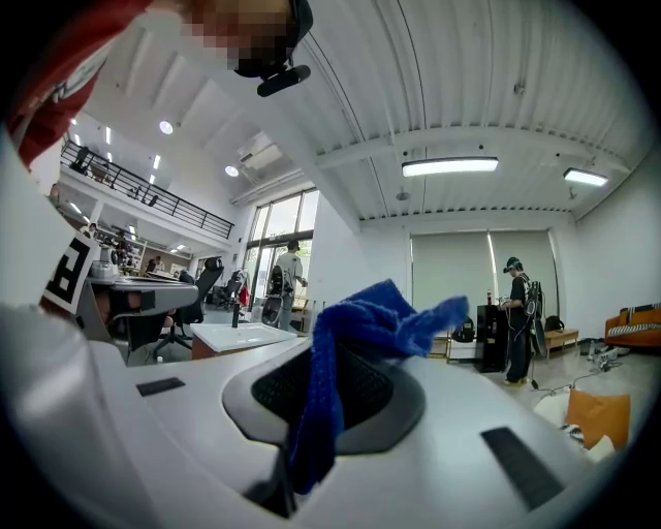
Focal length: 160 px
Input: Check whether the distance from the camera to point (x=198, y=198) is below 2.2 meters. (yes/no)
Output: no
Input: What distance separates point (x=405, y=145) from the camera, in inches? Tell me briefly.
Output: Along the camera's viewing axis, point (x=405, y=145) is 55.0 inches out.
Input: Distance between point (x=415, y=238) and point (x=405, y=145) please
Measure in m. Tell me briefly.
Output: Measured in 3D, the distance from point (x=415, y=238) to point (x=405, y=145) is 2.055 meters.
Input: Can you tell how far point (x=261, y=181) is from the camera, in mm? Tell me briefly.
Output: Point (x=261, y=181) sits 5538 millimeters from the camera.
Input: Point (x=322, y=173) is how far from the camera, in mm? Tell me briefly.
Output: In camera coordinates, point (x=322, y=173) has a depth of 1967 millimeters.
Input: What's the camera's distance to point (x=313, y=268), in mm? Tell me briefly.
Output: From the viewpoint of this photo, point (x=313, y=268) is 3801 millimeters away.
